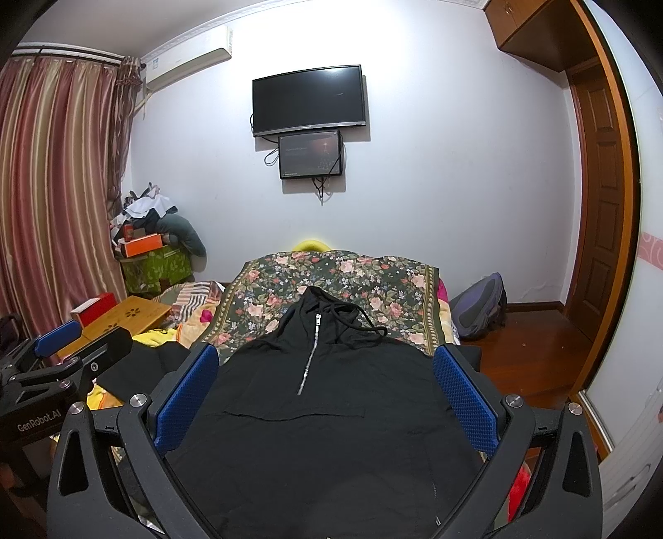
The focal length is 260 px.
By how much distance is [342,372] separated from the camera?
0.426 meters

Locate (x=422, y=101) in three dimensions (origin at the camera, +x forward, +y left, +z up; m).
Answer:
(1.228, -0.608, 1.066)

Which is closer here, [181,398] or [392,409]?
[181,398]

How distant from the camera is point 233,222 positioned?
67.57 inches

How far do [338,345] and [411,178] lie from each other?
4.208 ft

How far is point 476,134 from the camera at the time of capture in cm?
122.9

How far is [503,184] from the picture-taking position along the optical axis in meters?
1.298

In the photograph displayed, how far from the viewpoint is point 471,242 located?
1.480 meters

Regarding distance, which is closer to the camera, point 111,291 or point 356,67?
point 356,67

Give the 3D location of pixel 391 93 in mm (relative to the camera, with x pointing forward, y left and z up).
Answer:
(1246, -420, 1107)

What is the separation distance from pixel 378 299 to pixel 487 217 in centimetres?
116.0

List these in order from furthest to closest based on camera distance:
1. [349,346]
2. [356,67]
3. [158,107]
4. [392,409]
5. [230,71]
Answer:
[158,107]
[230,71]
[356,67]
[349,346]
[392,409]

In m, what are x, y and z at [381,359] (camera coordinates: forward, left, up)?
(0.444, -0.106, -0.156)

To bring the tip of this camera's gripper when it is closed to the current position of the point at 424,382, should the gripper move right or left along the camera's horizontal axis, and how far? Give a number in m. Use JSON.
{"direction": "right", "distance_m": 0.165}

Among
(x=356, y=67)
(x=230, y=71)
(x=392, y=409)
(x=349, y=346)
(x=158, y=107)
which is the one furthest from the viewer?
(x=158, y=107)

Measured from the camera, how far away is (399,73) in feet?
3.874

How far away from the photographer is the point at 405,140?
4.404ft

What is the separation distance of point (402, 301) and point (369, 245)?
0.852 m

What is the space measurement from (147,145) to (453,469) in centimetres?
254.9

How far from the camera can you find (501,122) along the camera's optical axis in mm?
1152

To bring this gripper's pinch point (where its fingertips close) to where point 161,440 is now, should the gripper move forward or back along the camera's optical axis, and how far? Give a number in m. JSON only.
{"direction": "back", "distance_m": 0.074}

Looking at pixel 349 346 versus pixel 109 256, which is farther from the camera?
pixel 109 256

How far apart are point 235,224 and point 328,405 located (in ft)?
5.284

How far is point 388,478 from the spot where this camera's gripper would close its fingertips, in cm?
21.2

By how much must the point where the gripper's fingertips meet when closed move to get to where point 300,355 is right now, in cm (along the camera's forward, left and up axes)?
(36.0, 4.7, -12.5)

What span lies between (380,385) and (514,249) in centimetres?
167.5

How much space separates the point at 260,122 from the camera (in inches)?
54.52
